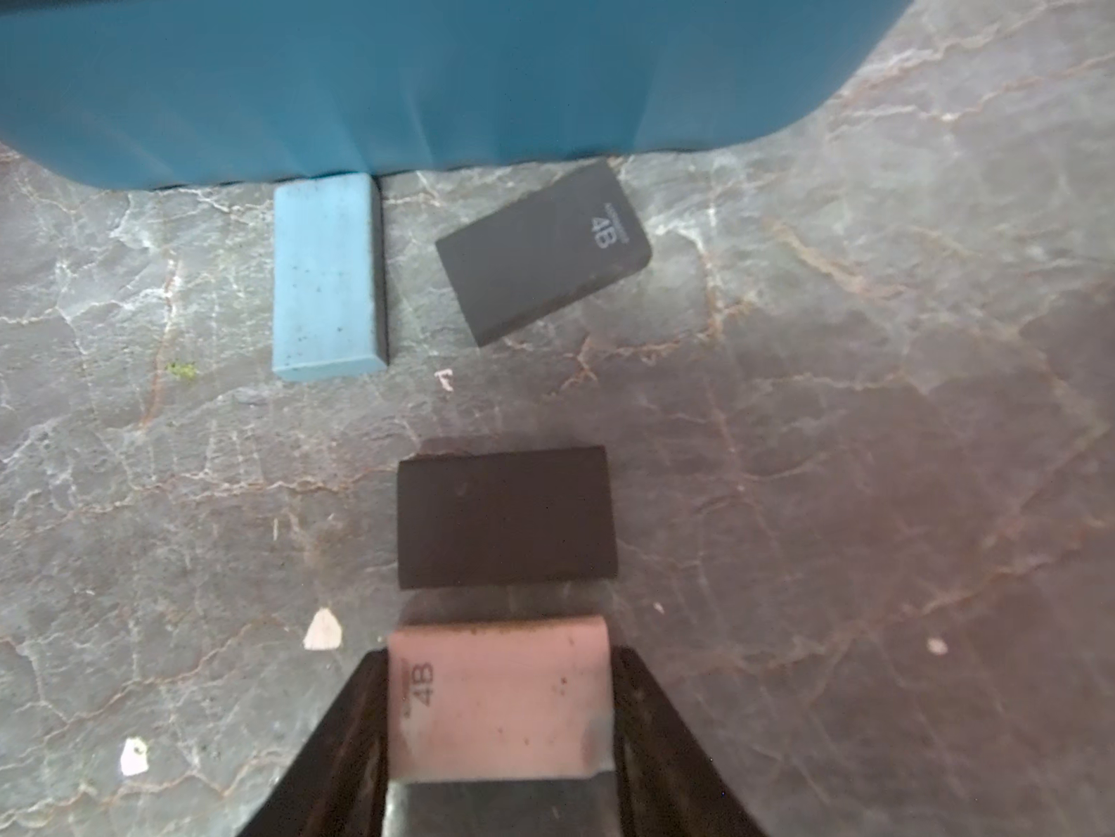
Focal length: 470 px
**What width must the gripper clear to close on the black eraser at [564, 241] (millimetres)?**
25 millimetres.

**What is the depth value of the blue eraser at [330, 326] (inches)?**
4.3 inches.

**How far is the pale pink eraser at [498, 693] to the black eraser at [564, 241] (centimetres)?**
8.8 centimetres.

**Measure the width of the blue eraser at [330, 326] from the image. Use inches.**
1.0 inches.

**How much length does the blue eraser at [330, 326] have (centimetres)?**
4.6 centimetres.

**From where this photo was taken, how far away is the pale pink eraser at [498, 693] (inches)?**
3.5 inches.

